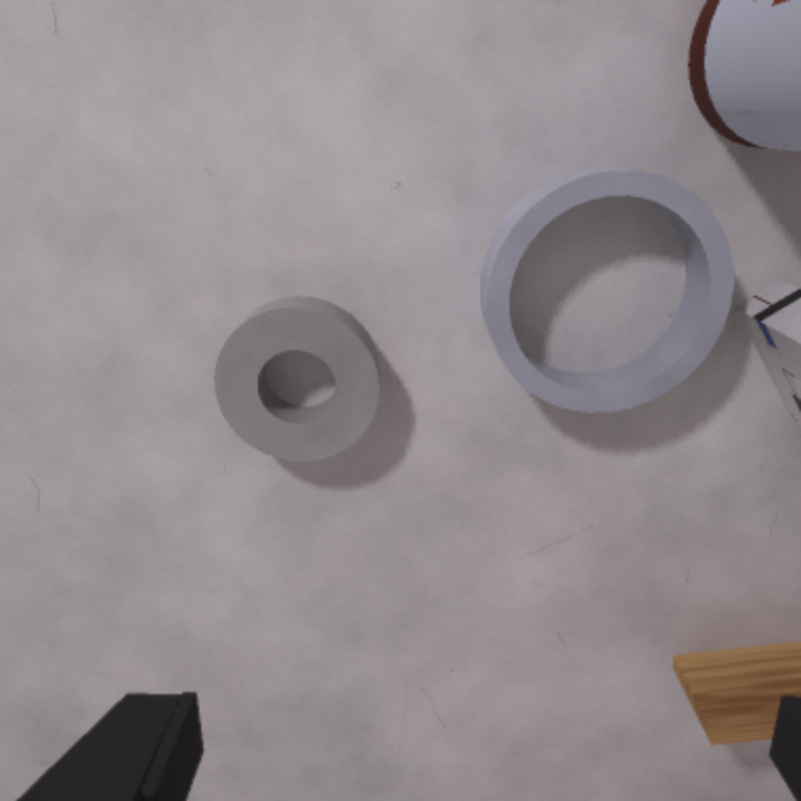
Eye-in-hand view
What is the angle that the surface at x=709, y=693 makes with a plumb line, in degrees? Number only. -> 0
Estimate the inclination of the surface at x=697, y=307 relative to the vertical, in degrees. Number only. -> 1
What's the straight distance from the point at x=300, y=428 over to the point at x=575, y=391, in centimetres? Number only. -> 11.3
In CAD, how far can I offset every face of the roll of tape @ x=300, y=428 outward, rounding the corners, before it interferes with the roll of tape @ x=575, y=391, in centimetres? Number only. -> 4.7
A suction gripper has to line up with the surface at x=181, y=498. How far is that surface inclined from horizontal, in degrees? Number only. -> 0
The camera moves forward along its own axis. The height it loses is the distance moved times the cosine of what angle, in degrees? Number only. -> 22
